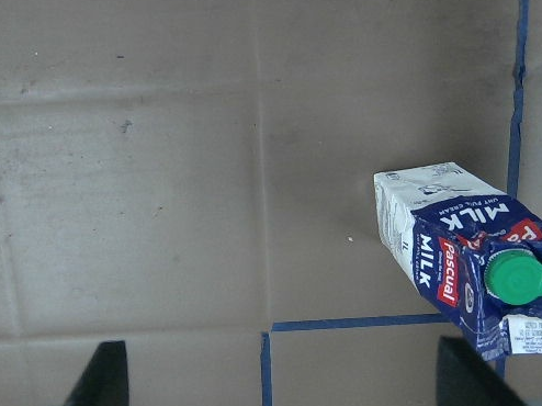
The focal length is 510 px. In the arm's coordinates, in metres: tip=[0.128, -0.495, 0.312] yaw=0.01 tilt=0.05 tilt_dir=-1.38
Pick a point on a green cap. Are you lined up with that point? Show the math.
Green cap: at (516, 278)
Spot straight below the gripper: (254, 181)
Gap right in the image ≈ 0.145 m
Gap up in the image ≈ -0.026 m
Image right, in the arm's axes = (cos(yaw), sin(yaw)) = (cos(0.01), sin(0.01)) = (1.000, 0.010)
Image up, in the arm's axes = (-sin(yaw), cos(yaw)) = (-0.010, 1.000)
Move = gap right × image right + gap up × image up = 0.145 × (1.000, 0.010) + (-0.026) × (-0.010, 1.000) = (0.145, -0.025) m
New position = tip + move = (0.128, -0.495) + (0.145, -0.025) = (0.273, -0.520) m
Length of the move = √(0.145² + (-0.025)²) = 0.147 m
Lined up (within 0.02 m)? 0.147 ≥ 0.02, so no
